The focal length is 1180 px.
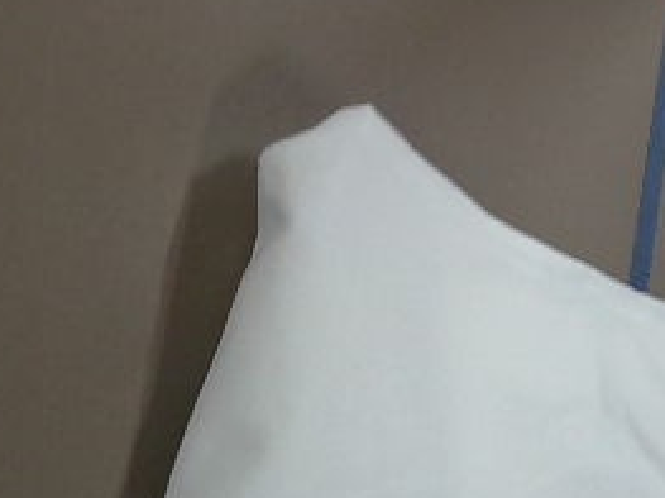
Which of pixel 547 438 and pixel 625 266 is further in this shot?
pixel 625 266

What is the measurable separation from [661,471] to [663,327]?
0.051 m

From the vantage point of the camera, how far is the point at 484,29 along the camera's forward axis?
0.400 meters

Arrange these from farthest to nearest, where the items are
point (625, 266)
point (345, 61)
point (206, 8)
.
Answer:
1. point (625, 266)
2. point (345, 61)
3. point (206, 8)

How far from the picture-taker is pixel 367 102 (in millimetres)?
365

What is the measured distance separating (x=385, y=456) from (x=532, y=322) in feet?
0.248

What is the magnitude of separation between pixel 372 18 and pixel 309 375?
0.117 meters

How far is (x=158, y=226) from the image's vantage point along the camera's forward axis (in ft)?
1.036

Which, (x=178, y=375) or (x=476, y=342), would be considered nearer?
(x=178, y=375)

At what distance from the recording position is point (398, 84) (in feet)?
1.226

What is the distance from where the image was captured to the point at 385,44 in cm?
37.3

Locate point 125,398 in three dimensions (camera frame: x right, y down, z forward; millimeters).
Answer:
(-53, 38, 302)

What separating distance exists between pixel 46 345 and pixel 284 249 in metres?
0.076

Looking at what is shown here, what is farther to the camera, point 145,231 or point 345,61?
point 345,61

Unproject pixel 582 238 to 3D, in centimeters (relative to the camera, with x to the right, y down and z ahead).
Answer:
(8.7, -0.4, 40.9)

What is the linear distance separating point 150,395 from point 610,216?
192 mm

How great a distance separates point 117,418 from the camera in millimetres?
300

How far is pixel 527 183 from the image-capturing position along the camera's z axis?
0.398 metres

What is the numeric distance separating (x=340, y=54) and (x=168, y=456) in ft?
0.441

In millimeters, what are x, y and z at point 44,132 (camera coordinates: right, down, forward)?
(-74, -30, 302)

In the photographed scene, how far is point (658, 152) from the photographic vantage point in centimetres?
44.2

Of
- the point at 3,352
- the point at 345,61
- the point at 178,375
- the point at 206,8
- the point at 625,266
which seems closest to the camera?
the point at 3,352

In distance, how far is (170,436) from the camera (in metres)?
0.308
